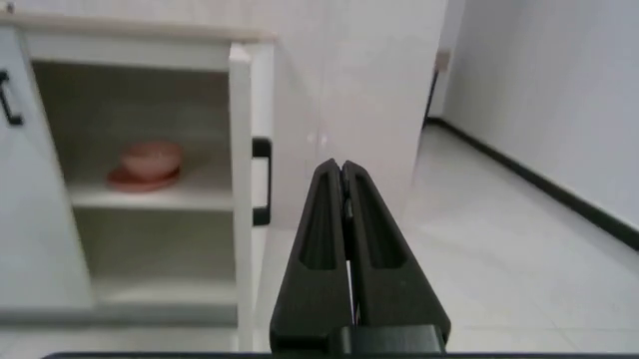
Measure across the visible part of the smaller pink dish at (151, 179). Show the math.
Physical size ~ 16.0 cm
Endpoints: (107, 178), (176, 181)
Size in the image = sqrt((176 - 107)**2 + (181 - 178)**2) = 69 px
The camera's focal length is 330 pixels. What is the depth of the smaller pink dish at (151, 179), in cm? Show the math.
Depth = focal length * physical size / size in the image = 330 * 16.0 / 69 = 76.5 cm
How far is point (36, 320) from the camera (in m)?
0.87
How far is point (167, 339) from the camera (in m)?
0.84
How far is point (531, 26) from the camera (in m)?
1.77
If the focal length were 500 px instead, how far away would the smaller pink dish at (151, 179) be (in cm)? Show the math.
Depth = focal length * physical size / size in the image = 500 * 16.0 / 69 = 115.9 cm
